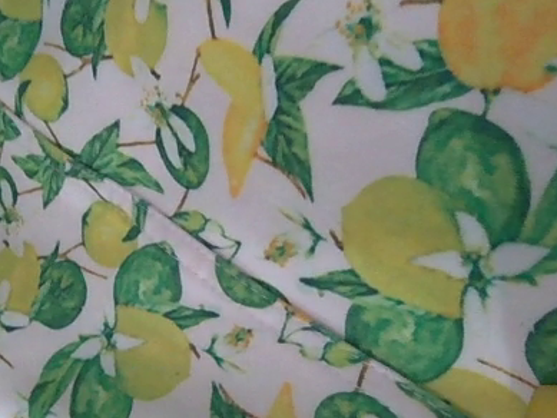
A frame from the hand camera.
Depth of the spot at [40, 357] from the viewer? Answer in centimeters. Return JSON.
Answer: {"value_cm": 15.2}
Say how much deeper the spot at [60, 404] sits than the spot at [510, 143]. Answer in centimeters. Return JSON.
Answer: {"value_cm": 5.0}
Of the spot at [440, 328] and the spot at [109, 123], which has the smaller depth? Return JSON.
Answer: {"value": "spot at [440, 328]"}
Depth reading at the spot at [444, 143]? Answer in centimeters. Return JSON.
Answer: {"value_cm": 10.1}
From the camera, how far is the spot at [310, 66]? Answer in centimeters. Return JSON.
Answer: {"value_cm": 11.3}
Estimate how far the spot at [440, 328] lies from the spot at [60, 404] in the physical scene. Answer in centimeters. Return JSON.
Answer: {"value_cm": 10.1}
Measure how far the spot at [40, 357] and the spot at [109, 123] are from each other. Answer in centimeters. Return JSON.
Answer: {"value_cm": 6.8}
